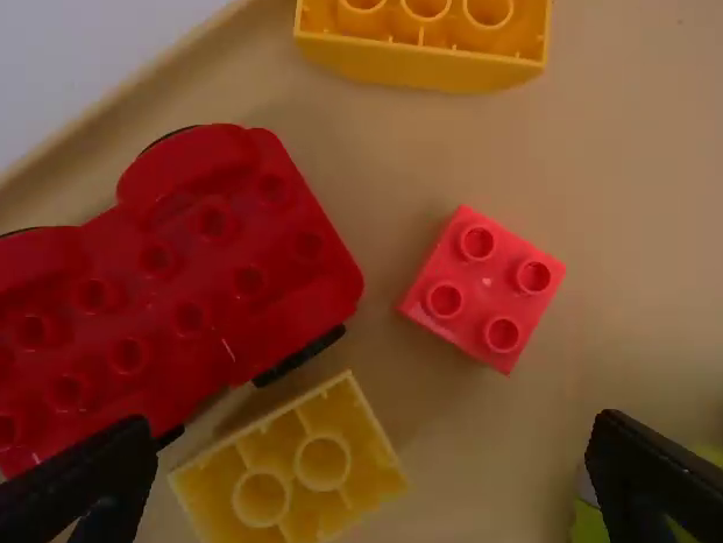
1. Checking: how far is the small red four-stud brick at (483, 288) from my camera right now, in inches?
4.5 inches
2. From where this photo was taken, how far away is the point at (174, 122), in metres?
0.137 metres
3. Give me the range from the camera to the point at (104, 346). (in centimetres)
10.8 centimetres
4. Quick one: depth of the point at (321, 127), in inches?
5.4 inches
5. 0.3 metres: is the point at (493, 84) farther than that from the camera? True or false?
False
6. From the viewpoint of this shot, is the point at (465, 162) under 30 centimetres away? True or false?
True
